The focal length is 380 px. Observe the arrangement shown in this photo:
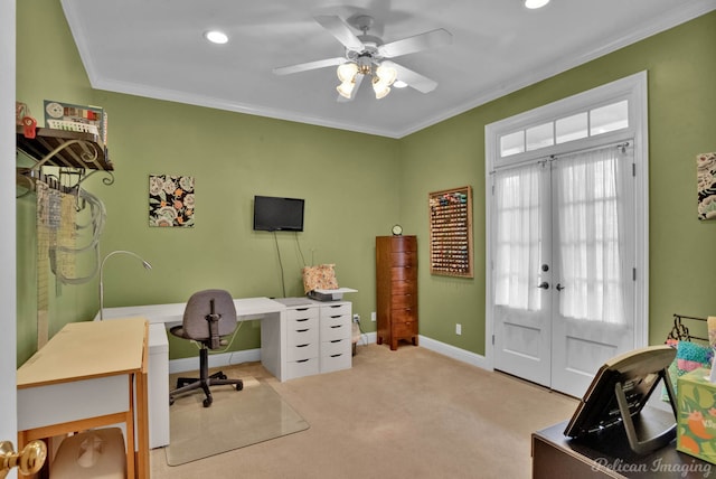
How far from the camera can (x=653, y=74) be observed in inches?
106

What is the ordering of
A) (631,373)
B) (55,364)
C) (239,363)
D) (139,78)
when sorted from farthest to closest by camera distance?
(239,363), (139,78), (55,364), (631,373)

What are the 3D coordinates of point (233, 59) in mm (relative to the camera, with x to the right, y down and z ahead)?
(-1020, -1468, 3125)

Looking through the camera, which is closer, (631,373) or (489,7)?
(631,373)

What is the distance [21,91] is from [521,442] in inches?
129

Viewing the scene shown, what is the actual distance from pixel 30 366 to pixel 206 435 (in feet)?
5.00

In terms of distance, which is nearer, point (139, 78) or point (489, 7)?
point (489, 7)

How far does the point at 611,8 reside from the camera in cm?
246

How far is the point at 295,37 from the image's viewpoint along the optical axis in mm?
2791

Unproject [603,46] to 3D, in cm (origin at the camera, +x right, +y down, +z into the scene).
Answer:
(186, -146, 290)

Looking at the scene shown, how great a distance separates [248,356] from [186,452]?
1.75 meters

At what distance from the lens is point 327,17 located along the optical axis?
2.08 meters

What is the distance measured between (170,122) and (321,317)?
247 cm

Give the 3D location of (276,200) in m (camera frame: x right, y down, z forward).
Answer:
(-0.91, -0.43, 4.29)

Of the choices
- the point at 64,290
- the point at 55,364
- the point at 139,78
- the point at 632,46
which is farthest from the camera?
the point at 139,78

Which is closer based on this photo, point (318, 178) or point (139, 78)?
point (139, 78)

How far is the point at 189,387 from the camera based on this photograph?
10.5 feet

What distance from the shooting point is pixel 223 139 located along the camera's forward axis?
4.07 metres

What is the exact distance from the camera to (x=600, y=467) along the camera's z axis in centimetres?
105

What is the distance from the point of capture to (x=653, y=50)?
2.68m

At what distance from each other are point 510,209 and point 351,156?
2113 mm

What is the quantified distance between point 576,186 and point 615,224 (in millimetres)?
437

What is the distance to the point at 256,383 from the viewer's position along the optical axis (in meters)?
3.57
